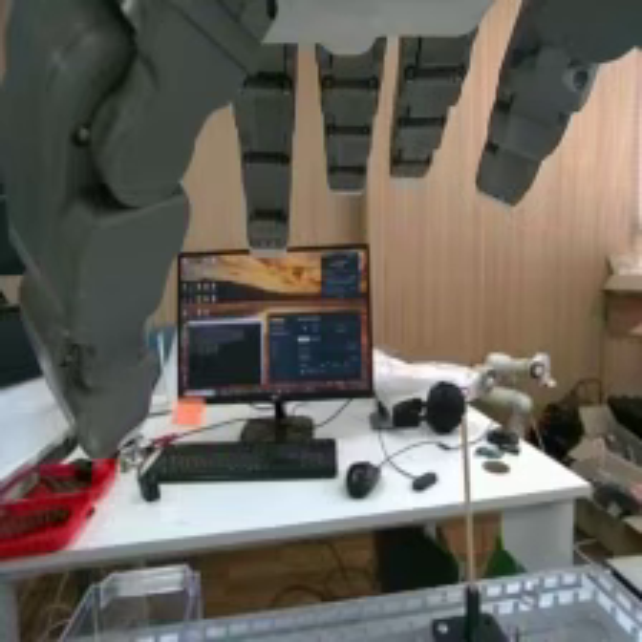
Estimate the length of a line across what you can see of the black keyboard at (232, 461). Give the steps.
Actual size ≈ 41.8 cm
Edges: (155, 463), (336, 459)
Size in pixels = √((336 - 155)² + (463 - 459)²) = 181 px
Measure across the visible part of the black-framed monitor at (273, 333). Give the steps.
Actual size ≈ 51.8 cm
Edges: (179, 333), (371, 333)
Size in pixels = 371 - 179 = 192 px
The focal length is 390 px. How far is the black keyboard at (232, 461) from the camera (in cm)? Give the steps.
Distance from the camera = focal length · actual size / size in pixels = 390 · 41.8 / 181 = 90.1 cm
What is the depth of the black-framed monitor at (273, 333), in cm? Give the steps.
Distance from the camera = focal length · actual size / size in pixels = 390 · 51.8 / 192 = 105.2 cm
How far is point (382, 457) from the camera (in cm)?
94.1
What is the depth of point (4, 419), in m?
0.938
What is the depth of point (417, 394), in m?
1.164
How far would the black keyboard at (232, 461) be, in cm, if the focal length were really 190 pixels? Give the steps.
Distance from the camera = focal length · actual size / size in pixels = 190 · 41.8 / 181 = 43.9 cm
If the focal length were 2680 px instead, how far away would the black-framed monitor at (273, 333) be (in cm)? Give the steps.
Distance from the camera = focal length · actual size / size in pixels = 2680 · 51.8 / 192 = 723.0 cm
